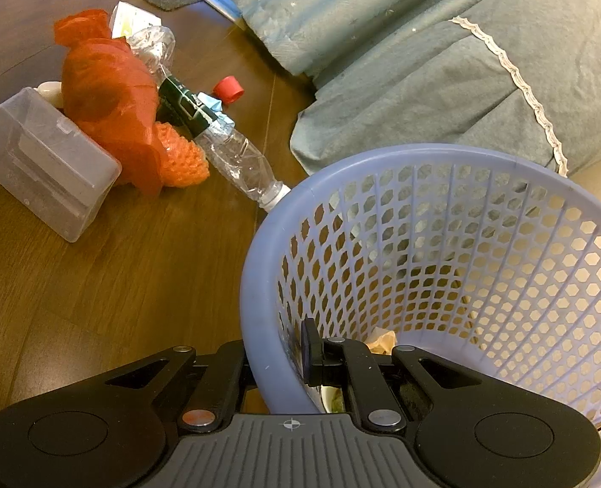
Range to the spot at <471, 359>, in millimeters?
Close to 244 millimeters.
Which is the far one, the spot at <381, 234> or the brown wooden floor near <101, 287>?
The spot at <381, 234> is more distant.
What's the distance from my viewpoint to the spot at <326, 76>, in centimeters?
The camera is 69.0 centimeters from the spot at <326, 76>.
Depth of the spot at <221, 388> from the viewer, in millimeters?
About 65 millimeters from the camera.
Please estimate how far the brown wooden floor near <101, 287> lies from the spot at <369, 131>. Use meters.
About 0.412 meters.
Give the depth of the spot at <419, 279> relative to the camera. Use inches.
Looks like 9.1 inches.
